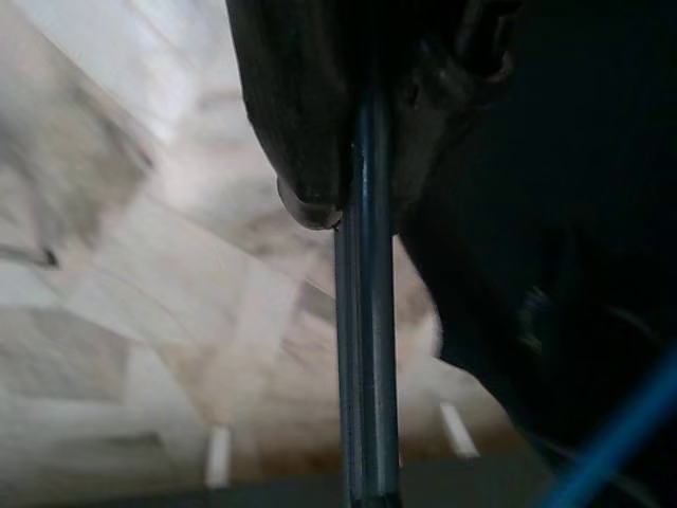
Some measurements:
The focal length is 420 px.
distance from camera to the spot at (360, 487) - 7.1cm.
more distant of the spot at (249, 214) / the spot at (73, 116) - The spot at (249, 214).
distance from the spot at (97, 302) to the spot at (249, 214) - 35.9cm.
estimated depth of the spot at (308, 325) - 95.3cm.
